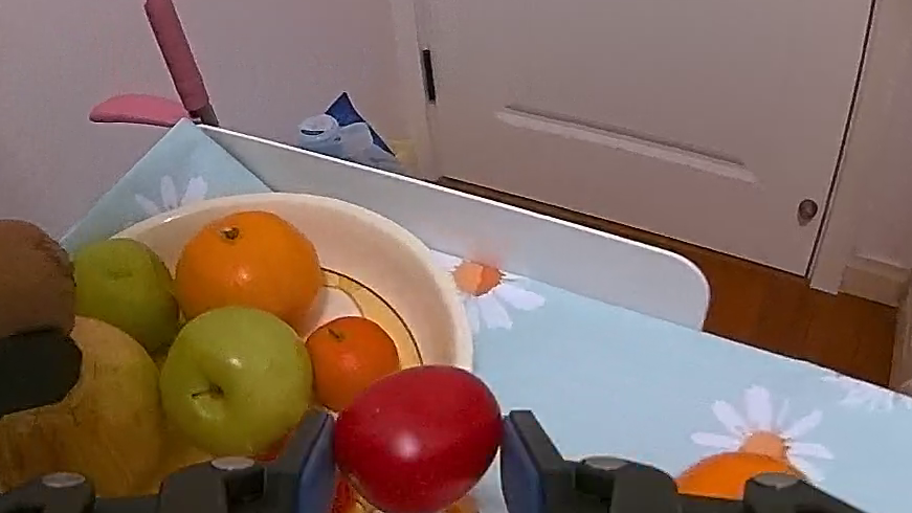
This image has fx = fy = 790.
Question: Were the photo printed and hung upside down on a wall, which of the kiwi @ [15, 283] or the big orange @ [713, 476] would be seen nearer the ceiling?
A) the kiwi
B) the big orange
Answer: B) the big orange

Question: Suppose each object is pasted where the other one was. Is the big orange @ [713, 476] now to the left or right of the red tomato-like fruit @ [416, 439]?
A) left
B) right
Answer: A) left

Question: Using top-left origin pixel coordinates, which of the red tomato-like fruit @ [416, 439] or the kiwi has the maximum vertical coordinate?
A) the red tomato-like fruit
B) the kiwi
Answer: A) the red tomato-like fruit

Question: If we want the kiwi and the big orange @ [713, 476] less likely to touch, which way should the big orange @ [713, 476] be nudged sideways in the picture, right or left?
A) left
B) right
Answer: B) right

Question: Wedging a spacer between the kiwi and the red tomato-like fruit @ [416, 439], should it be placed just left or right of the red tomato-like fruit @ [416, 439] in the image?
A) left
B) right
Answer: A) left

